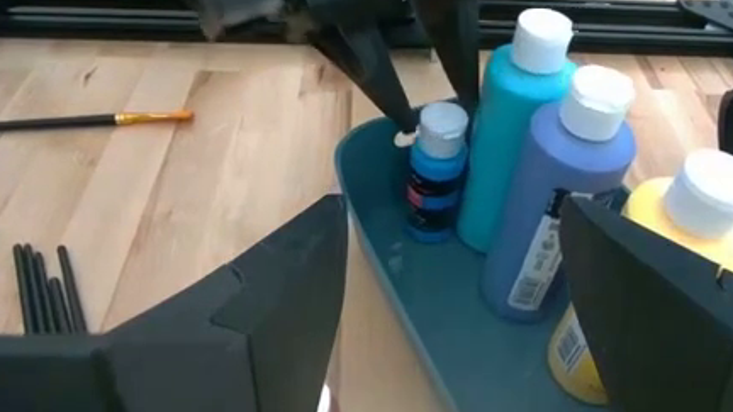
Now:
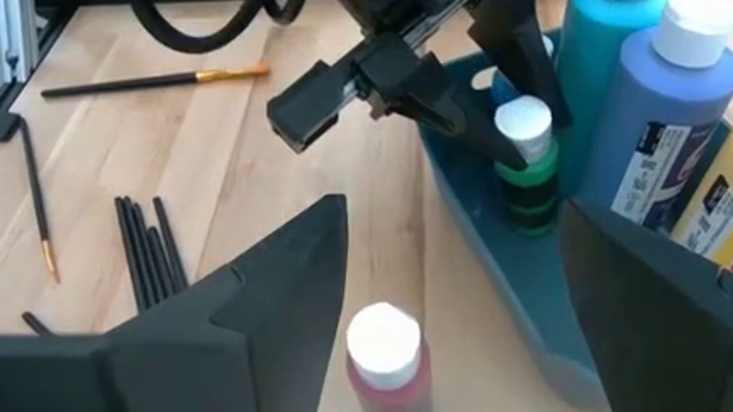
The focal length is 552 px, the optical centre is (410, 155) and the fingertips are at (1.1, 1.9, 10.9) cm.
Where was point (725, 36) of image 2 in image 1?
[621, 113]
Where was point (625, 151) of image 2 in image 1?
[534, 214]
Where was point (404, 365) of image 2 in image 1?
out of view
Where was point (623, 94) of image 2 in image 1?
[532, 161]
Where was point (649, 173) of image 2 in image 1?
[555, 235]
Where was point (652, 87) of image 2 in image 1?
[558, 157]
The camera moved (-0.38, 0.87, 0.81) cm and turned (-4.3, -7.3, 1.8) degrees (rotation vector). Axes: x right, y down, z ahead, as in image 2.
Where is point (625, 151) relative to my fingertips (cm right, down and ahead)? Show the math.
Same point in image 1: (534, 214)
Lens distortion: small
With the camera's turn undone = (534, 214) rotated by (4.3, 7.3, -1.8) degrees = (611, 169)
Shift in y = 169 - 151 = 18 px
Pixels from centre = 169 - 155 = 14 px
Depth = (focal length * move down - pixels from centre * move ahead) / shift = (552 * 0.87 - 14 * 0.81) / 18 = (480.24 - 11.34) / 18 = 468.9 / 18 = 26.0 cm
Right of the camera = (x - centre x) * depth / focal length = (625 - 410) * 26.0 / 552 = 10.1 cm
Down from the camera = (y - centre y) * depth / focal length = (151 - 155) * 26.0 / 552 = -0.2 cm
Offset = (right, down, depth) - fingertips = (10.1, -0.2, 26.0) - (1.1, 1.9, 10.9) = (9.0, -2.1, 15.1) cm
Between the fingers? no
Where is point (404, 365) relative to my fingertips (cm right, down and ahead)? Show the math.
Same point in image 1: out of view, so can't triangulate
Estimated depth: about 19.4 cm
Right of the camera = (x - centre x) * depth / focal length = (404 - 410) * 19.4 / 552 = -0.2 cm
Down from the camera = (y - centre y) * depth / focal length = (365 - 155) * 19.4 / 552 = 7.4 cm
Offset = (right, down, depth) - fingertips = (-0.2, 7.4, 19.4) - (1.1, 1.9, 10.9) = (-1.3, 5.5, 8.5) cm
Between the fingers? no
